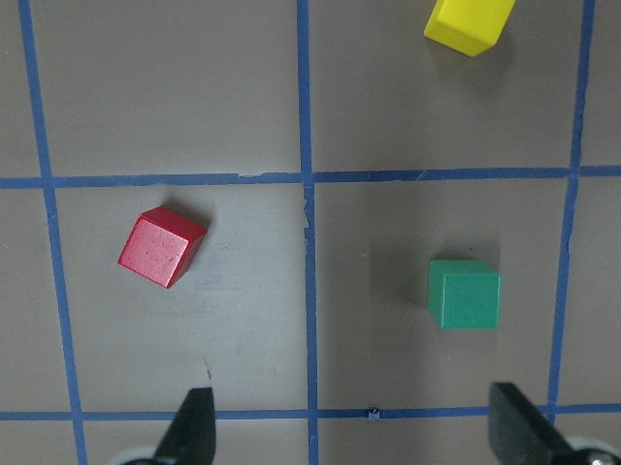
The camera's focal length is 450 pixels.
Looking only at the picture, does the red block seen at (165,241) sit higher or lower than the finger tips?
higher

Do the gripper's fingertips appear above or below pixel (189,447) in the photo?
above

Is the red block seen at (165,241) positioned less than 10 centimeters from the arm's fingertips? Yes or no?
no

